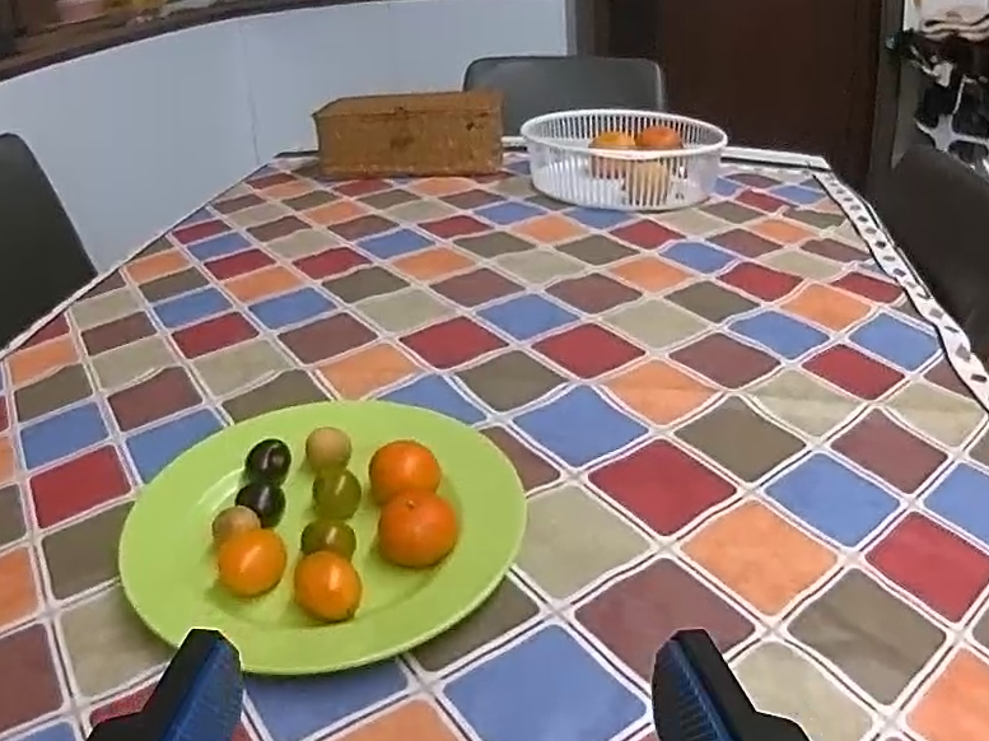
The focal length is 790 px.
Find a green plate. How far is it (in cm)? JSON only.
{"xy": [177, 595], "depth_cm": 37.5}
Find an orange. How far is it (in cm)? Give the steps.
Position in the image: (418, 526)
Opposite edges: (377, 529), (457, 529)
Size in the image = 457 − 377 = 80 px
Real size ≈ 4.0 cm
Depth = focal length × real size / size in the image = 790 × 4.0 / 80 = 39.5 cm
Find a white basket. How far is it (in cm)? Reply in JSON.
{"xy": [637, 181], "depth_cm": 83.5}
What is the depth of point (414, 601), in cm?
36.5
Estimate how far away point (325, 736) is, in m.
0.32
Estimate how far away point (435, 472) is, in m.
0.43
